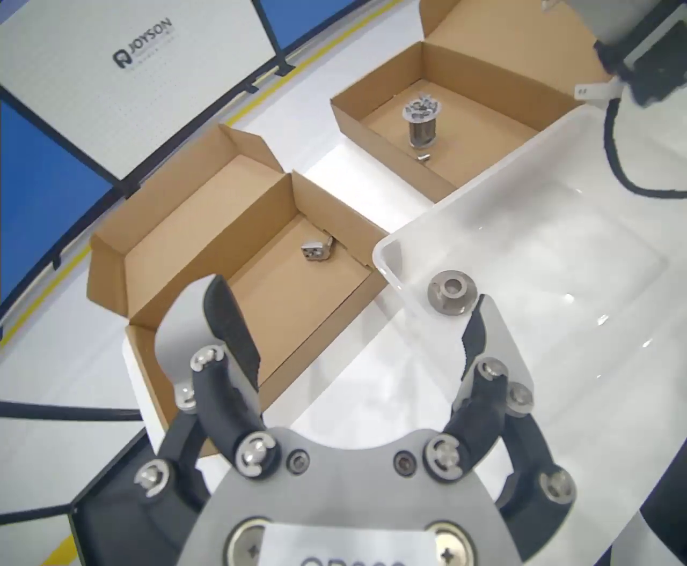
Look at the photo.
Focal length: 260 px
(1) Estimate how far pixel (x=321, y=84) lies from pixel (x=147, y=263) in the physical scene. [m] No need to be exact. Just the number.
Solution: 1.59
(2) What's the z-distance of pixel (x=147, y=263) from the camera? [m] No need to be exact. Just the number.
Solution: 0.40
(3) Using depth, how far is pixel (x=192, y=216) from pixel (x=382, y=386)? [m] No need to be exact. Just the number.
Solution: 0.39
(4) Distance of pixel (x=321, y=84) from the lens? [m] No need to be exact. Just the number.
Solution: 1.47
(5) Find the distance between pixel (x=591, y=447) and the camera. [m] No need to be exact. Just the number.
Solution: 0.21
